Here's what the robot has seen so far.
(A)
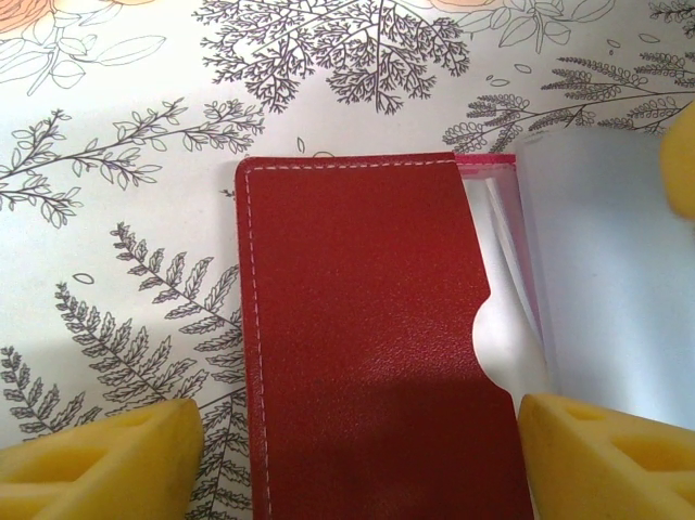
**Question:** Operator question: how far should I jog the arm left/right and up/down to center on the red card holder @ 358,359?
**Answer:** left: 0 millimeters; up: 11 millimeters

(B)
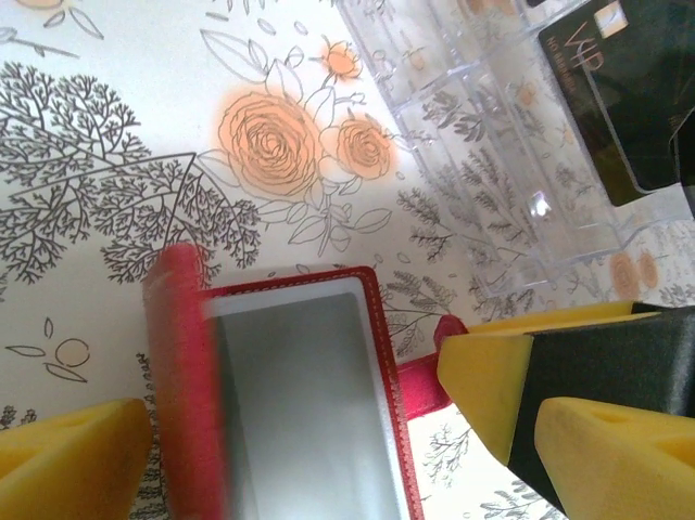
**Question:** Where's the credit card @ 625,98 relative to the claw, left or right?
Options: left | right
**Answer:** right

